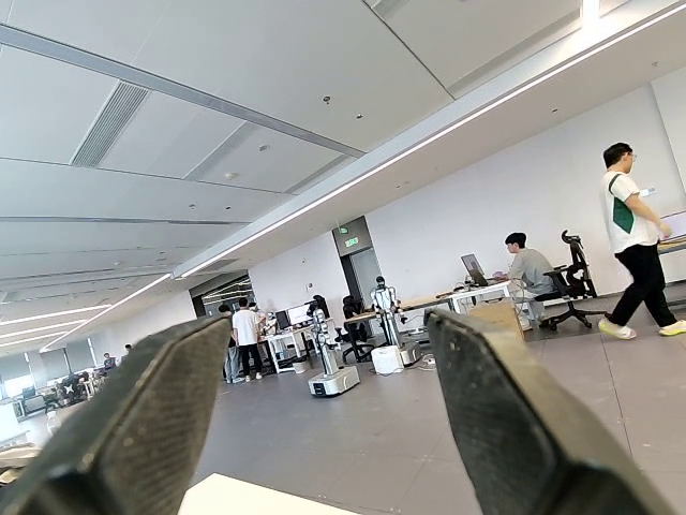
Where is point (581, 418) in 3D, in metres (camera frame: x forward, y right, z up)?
(0.058, 0.044, -0.023)

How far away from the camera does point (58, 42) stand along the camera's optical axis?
1.465 meters

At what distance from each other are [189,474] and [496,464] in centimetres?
6.3

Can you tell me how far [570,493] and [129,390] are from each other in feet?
0.248

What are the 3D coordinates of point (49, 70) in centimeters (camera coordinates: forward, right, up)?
(159.1, -143.0, 108.2)

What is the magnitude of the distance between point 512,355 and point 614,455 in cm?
2.2

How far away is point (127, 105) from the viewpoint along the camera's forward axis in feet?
6.363

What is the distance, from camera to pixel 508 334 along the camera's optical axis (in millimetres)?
72

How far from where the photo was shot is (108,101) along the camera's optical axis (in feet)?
6.139

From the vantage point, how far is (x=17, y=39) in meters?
1.383

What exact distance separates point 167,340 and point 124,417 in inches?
0.73

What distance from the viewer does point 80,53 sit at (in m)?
1.556

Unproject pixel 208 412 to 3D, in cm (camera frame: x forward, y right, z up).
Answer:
(7.9, -3.1, -3.0)

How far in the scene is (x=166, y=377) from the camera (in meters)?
0.063

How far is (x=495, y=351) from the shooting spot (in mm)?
67

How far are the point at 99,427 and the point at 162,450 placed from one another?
0.52 inches

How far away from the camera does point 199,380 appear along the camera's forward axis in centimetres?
7.4
